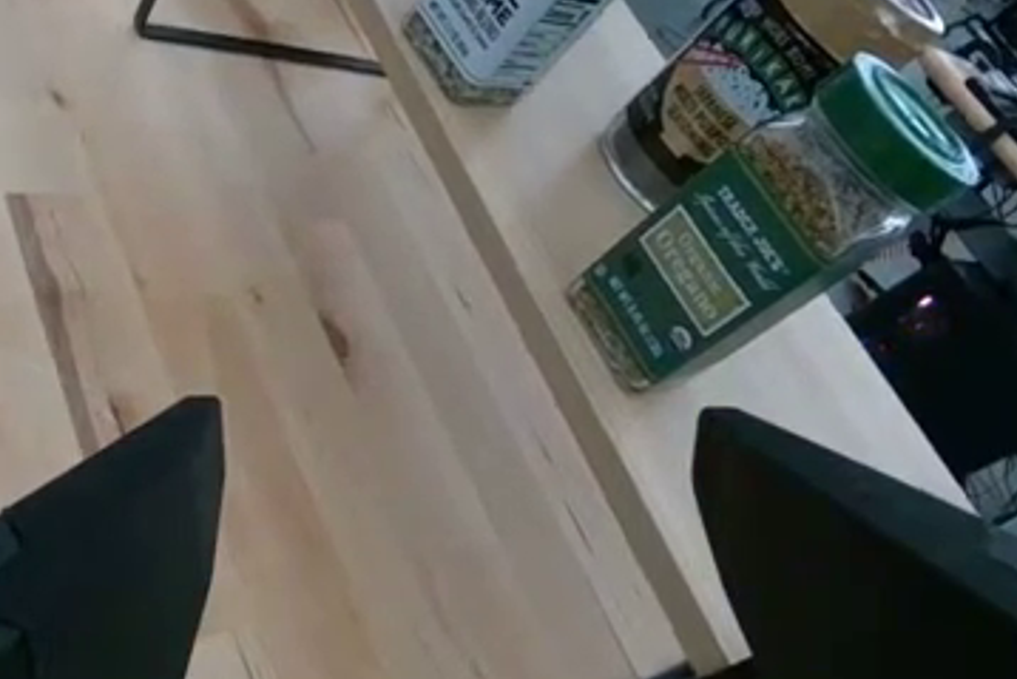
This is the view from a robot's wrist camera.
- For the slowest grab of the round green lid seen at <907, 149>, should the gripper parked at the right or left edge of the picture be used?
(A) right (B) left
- B
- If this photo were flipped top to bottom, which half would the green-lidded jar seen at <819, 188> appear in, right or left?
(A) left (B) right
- B
